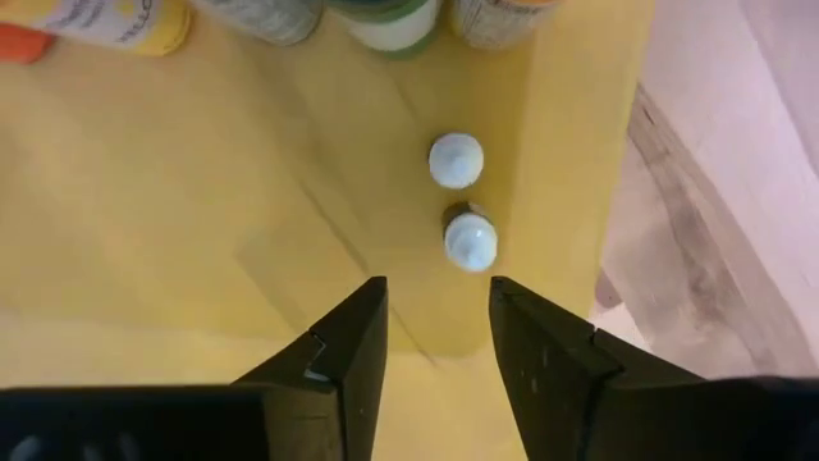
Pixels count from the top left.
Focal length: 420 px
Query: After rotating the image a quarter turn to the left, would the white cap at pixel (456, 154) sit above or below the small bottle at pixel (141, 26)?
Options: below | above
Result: above
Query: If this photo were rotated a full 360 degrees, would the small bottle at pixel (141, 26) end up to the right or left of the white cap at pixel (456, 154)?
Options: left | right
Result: left
